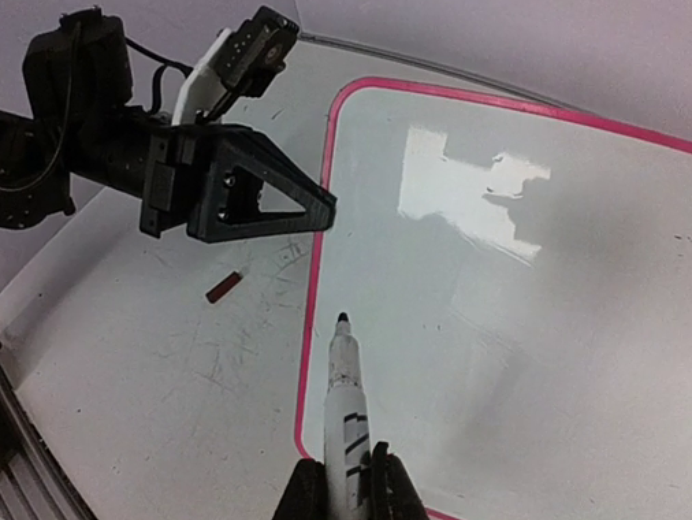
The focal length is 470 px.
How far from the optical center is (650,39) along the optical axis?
451 millimetres

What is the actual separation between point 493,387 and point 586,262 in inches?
3.71

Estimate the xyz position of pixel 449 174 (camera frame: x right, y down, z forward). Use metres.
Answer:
(0.054, -0.045, 0.241)

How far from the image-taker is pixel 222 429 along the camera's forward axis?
406 mm

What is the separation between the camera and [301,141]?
0.617m

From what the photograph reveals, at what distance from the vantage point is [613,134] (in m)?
0.197

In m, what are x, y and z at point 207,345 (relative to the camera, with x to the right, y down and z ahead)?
(-0.141, 0.088, 0.462)

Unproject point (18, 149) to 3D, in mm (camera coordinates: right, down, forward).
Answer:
(-226, -74, 265)

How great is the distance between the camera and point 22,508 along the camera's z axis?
366 mm

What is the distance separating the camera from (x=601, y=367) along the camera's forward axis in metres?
0.235

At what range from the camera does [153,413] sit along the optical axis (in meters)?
0.425

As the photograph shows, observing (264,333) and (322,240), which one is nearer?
(322,240)

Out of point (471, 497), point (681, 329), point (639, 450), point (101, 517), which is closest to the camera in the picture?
point (681, 329)

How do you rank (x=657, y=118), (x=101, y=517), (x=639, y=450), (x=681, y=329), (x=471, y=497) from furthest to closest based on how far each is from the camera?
1. (x=657, y=118)
2. (x=101, y=517)
3. (x=471, y=497)
4. (x=639, y=450)
5. (x=681, y=329)

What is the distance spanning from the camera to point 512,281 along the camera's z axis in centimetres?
24.4

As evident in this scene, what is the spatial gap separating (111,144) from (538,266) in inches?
10.80

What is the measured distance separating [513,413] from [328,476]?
0.213m

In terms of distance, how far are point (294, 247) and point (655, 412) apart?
15.44 inches

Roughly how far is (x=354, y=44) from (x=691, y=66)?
1.873 ft

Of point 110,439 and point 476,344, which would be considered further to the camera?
point 110,439

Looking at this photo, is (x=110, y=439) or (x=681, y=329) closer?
(x=681, y=329)

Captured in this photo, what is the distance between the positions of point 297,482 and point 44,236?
0.707 m

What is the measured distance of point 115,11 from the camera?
0.575 m
